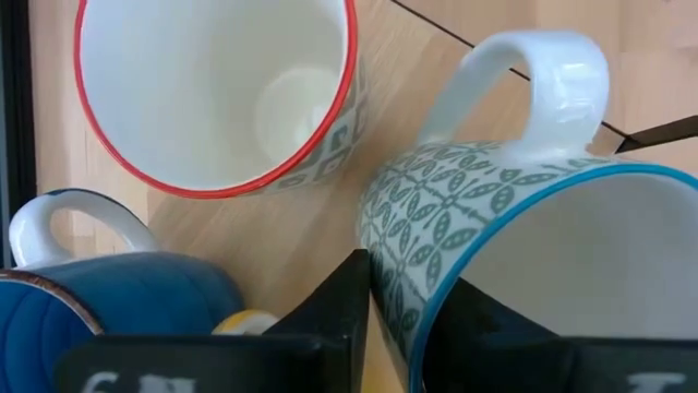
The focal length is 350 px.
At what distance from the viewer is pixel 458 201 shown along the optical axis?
0.258 feet

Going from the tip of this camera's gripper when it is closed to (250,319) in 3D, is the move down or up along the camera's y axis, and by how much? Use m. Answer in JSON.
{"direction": "down", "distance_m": 0.030}

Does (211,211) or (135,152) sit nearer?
(135,152)

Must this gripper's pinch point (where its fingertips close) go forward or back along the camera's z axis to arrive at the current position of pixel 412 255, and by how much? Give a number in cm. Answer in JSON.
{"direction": "back", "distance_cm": 3.0}

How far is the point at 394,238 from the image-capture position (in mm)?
92

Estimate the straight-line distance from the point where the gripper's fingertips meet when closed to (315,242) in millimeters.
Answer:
110

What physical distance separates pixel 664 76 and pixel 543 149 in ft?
0.694

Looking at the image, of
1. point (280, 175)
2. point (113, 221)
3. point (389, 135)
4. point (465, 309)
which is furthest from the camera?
point (389, 135)

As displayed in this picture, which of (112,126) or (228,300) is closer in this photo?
(112,126)

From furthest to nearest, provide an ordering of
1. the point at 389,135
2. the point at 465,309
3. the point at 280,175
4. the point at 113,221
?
1. the point at 389,135
2. the point at 113,221
3. the point at 280,175
4. the point at 465,309

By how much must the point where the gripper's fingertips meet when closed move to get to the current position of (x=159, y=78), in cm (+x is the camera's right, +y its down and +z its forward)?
(-7.7, -6.2, 1.3)

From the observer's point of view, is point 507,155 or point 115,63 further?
point 115,63

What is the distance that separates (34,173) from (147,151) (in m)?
0.255

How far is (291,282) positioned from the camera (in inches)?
8.54

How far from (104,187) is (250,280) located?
0.522ft

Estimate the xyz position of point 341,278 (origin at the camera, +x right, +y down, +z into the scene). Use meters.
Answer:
(-0.002, 0.018, 0.081)

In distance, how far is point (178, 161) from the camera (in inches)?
4.51

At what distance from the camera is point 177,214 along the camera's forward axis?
0.234 m

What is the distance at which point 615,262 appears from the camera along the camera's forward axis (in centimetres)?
10.4

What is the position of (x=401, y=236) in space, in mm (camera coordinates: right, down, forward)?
(13, 9, 89)

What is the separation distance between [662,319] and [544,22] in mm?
201

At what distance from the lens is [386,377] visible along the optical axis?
0.206 m

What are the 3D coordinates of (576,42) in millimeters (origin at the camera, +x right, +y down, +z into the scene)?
(50, -35, 78)

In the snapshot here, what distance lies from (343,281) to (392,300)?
0.041ft

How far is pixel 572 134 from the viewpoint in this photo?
7.8 cm

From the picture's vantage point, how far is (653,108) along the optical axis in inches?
8.51

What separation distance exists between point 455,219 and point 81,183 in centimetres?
32.0
